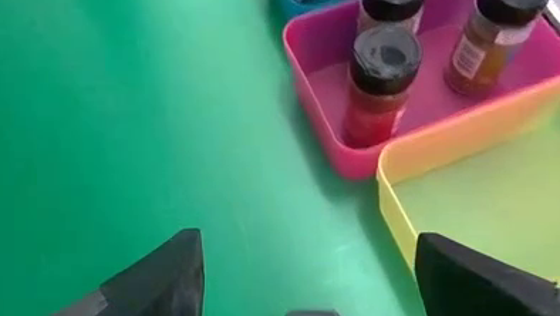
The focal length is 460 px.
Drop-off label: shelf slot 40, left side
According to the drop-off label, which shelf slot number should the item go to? Slot 40
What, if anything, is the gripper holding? The gripper isn't holding anything.
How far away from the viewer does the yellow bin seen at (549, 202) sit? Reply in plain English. The estimated depth of the yellow bin seen at (549, 202) from the camera is 35.4 cm.
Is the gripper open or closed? The gripper is open.
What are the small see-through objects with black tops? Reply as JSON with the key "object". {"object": "jars"}
